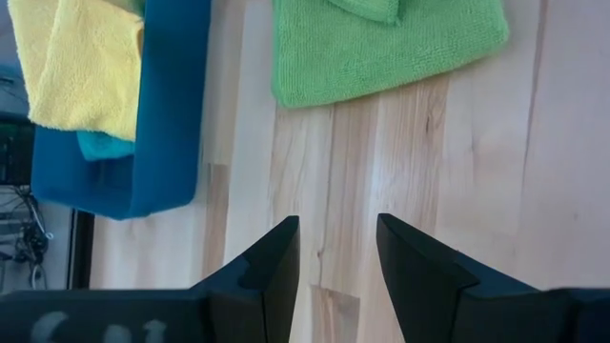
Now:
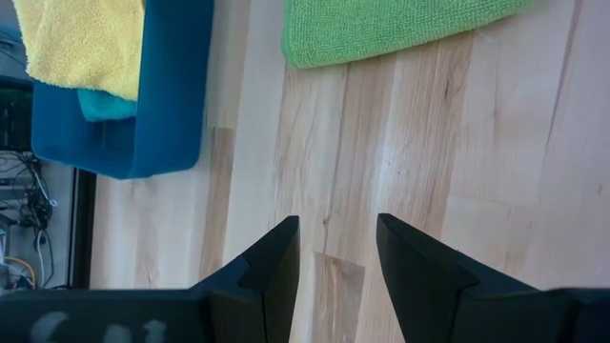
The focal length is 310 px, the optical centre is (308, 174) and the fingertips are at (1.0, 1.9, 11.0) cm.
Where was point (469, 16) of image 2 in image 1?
[443, 61]
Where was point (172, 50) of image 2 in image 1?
[168, 94]
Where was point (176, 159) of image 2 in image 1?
[174, 196]
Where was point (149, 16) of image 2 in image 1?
[146, 63]
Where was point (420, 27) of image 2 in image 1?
[399, 71]
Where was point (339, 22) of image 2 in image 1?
[325, 67]
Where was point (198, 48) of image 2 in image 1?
[193, 89]
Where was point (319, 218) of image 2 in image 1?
[314, 251]
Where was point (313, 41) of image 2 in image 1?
[301, 85]
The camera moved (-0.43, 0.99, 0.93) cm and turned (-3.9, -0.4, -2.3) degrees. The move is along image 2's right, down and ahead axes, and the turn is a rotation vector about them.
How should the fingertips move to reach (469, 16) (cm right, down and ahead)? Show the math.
Match in image 1: (443, 61)
Lens distortion: small
With the camera's turn undone = (443, 61) rotated by (3.9, 0.4, 2.3) degrees = (454, 42)
Disparity in y = 42 - 16 = 26 px
Pixels from centre = 42 - 174 = -132 px
Depth = (focal length × move down - pixels from centre × move ahead) / disparity = (310 × 0.99 - (-132) × 0.93) / 26 = (306.9 - (-122.76)) / 26 = 429.66 / 26 = 16.5 cm
Right of the camera ≈ 8.7 cm
Down from the camera ≈ -8.6 cm
Offset = (right, down, depth) - fingertips = (8.7, -8.6, 16.5) - (1.0, 1.9, 11.0) = (7.7, -10.5, 5.5) cm
Between the fingers? no
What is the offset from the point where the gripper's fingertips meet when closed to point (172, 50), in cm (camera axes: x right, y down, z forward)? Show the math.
Match in image 1: (168, 94)
Lens distortion: small
With the camera's turn undone = (168, 94) rotated by (3.9, 0.4, 2.3) degrees = (172, 66)
Disparity in y = 66 - 50 = 16 px
Pixels from centre = 66 - 174 = -108 px
Depth = (focal length × move down - pixels from centre × move ahead) / disparity = (310 × 0.99 - (-108) × 0.93) / 16 = (306.9 - (-100.44)) / 16 = 407.34 / 16 = 25.5 cm
Right of the camera ≈ -11.2 cm
Down from the camera ≈ -10.3 cm
Offset = (right, down, depth) - fingertips = (-11.2, -10.3, 25.5) - (1.0, 1.9, 11.0) = (-12.2, -12.2, 14.5) cm
Between the fingers? no
